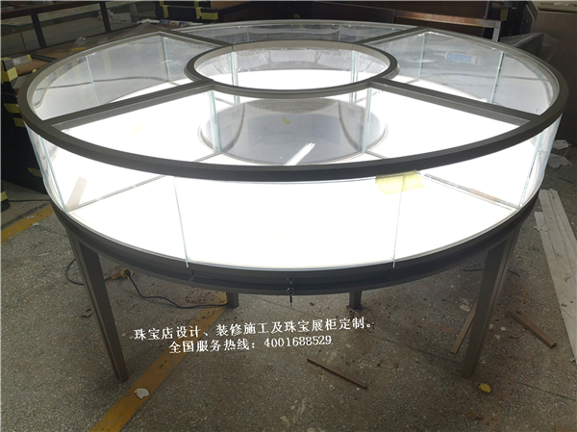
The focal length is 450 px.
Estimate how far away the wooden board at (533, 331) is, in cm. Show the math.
Edge pixels: (510, 310), (555, 346)
True size: about 24.6 cm
Size in the image = sqrt((555 - 510)^2 + (346 - 310)^2) = 58 px
Distance = focal length * true size / size in the image = 450 * 24.6 / 58 = 190.9 cm
